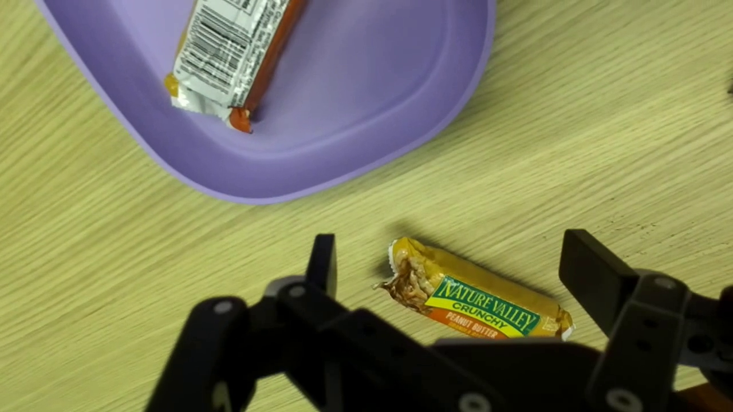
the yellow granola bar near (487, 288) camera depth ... 25.8 cm.
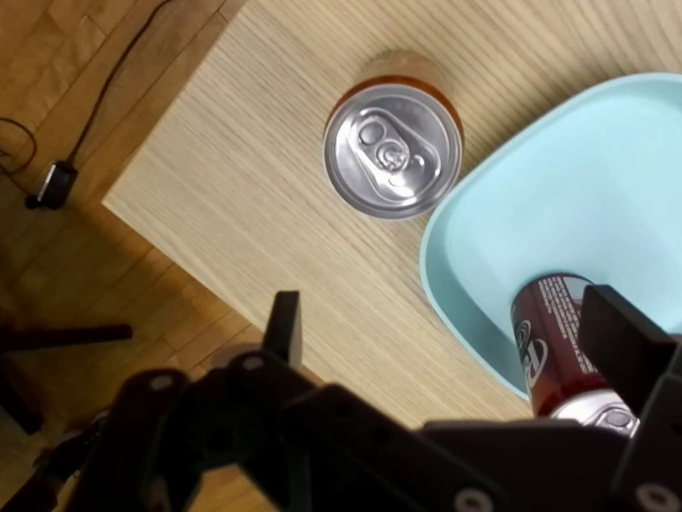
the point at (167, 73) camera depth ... 107.5 cm.
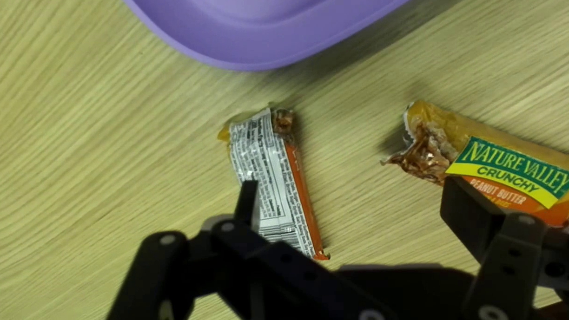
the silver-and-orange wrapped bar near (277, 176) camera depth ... 21.0 cm.
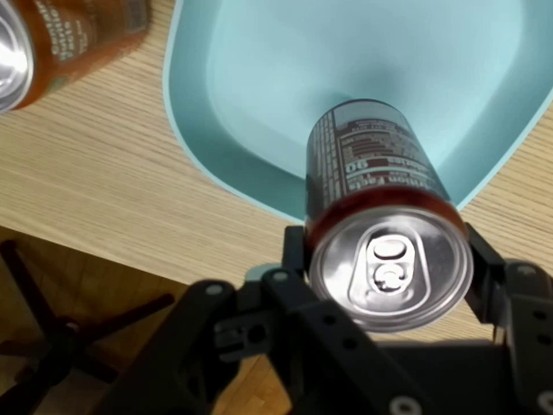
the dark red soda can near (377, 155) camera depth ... 15.2 cm.
